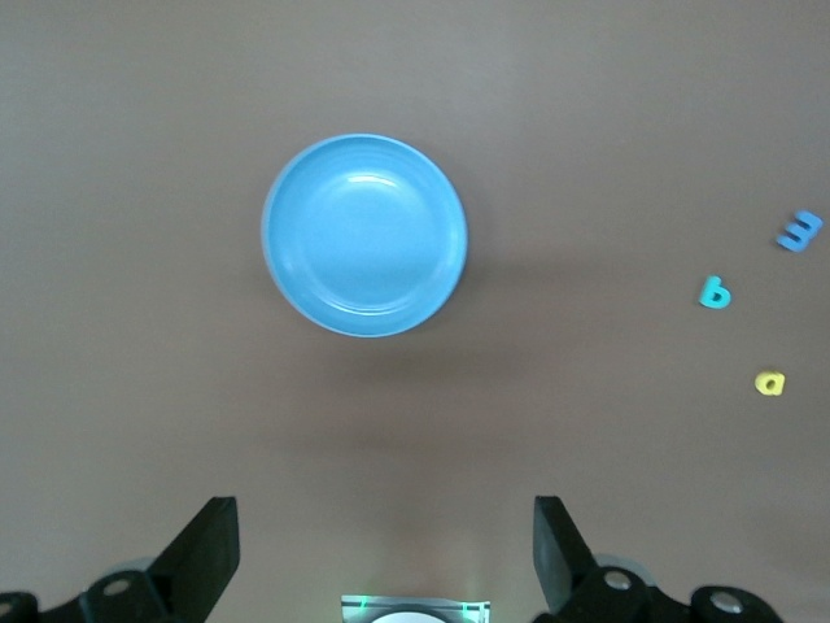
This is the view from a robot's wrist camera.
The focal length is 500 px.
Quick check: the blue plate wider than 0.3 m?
No

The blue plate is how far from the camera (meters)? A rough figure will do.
0.50 m

